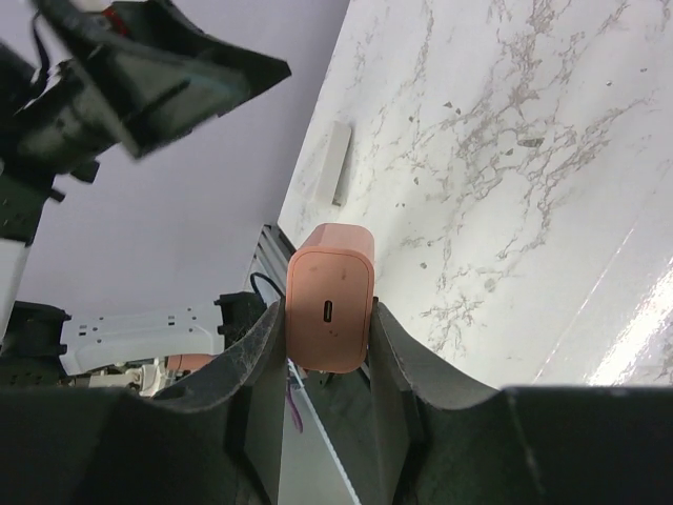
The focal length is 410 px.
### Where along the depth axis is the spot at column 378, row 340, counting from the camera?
103 mm.

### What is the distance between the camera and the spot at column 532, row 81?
375 mm.

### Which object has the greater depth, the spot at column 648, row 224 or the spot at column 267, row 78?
The spot at column 267, row 78.

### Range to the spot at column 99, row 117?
293 mm.

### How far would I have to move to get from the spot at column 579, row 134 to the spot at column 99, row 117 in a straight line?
371 mm.

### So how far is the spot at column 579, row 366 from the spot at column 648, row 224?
114 mm.

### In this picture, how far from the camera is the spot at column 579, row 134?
332 mm.

